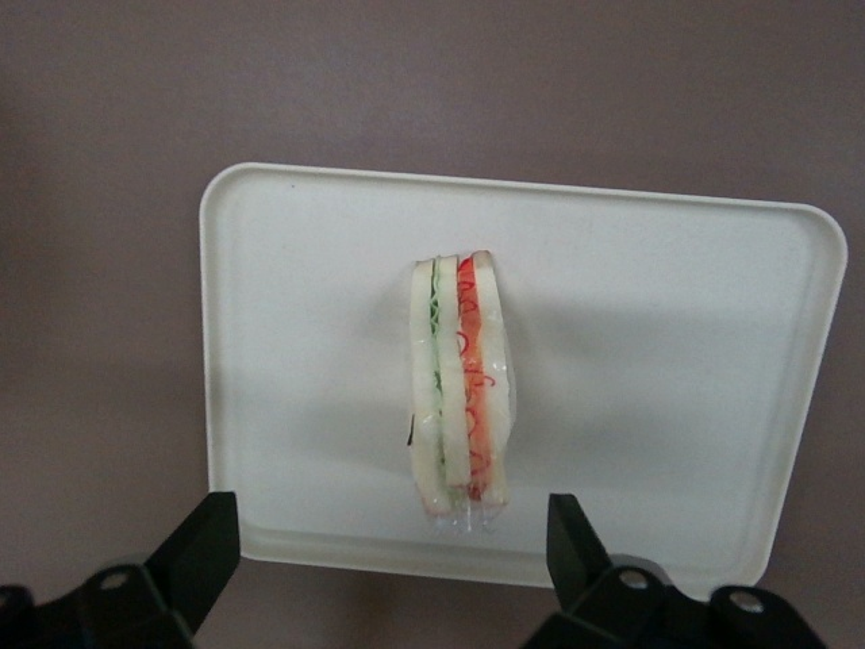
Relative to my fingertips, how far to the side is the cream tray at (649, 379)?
right: 14.7 centimetres
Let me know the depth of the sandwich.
25.2 centimetres
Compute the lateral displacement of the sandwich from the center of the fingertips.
right: 2.3 centimetres
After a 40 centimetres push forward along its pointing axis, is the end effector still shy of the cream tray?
no
